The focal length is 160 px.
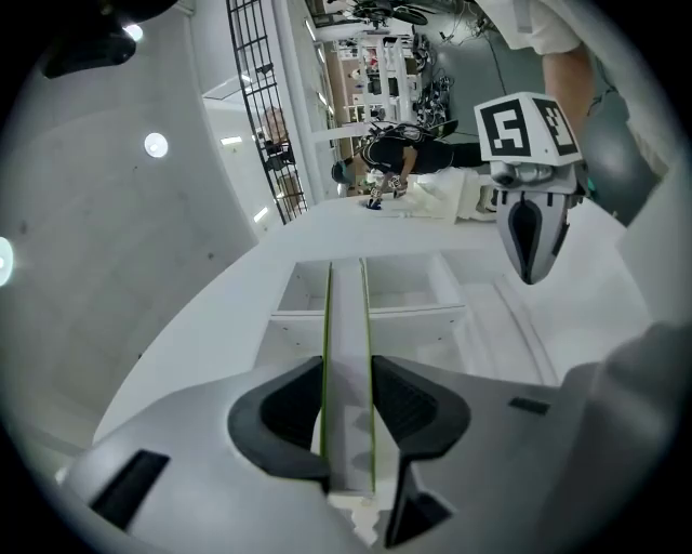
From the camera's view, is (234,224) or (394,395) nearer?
(394,395)

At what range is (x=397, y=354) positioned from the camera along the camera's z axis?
1.925 ft

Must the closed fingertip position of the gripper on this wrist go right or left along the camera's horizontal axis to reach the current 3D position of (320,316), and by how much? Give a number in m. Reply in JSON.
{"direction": "left", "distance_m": 0.085}

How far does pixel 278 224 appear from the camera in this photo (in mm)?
5058

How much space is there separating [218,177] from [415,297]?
536.5 cm

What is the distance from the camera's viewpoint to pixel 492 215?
3.891ft

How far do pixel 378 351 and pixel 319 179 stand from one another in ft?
13.161

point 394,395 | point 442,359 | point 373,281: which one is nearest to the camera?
point 394,395

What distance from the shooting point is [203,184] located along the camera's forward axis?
3069 millimetres

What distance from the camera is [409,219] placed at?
1.411 m

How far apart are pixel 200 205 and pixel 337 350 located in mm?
5165

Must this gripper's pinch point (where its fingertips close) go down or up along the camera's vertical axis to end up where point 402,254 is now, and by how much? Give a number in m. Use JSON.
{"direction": "up", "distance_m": 0.142}

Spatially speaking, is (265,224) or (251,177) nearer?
(251,177)

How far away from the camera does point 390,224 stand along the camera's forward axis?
1354 mm

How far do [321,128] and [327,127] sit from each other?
0.224 m

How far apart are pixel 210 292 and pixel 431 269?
1530 millimetres

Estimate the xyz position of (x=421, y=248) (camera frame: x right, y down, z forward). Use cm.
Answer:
(51.4, -19.1, 105.2)

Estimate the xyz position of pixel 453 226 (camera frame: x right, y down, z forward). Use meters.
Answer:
(0.916, -0.423, 1.216)

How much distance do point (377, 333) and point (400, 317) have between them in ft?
0.378

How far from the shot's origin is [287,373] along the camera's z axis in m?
0.071

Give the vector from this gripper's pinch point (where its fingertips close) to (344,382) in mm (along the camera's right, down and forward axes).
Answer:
(-9, 13, -19)

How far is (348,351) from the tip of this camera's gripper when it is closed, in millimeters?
14

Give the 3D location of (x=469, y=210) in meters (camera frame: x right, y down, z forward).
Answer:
(1.097, -0.585, 1.190)

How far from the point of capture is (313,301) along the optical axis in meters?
0.834

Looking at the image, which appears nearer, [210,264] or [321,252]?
[321,252]

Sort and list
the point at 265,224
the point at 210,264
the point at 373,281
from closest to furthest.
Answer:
1. the point at 373,281
2. the point at 210,264
3. the point at 265,224

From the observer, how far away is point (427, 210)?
145.8cm
